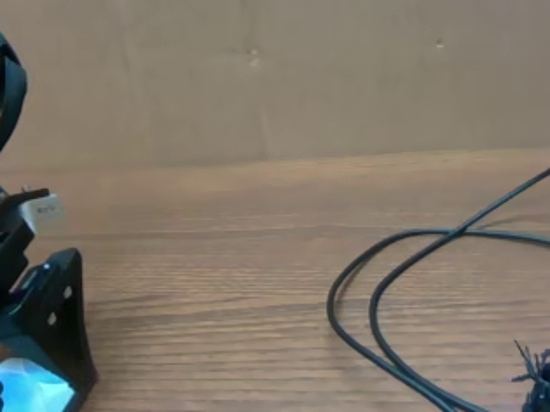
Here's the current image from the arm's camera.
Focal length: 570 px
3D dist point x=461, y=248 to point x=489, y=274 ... 0.037 m.
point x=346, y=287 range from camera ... 0.417 m.
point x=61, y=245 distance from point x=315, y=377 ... 0.303 m.
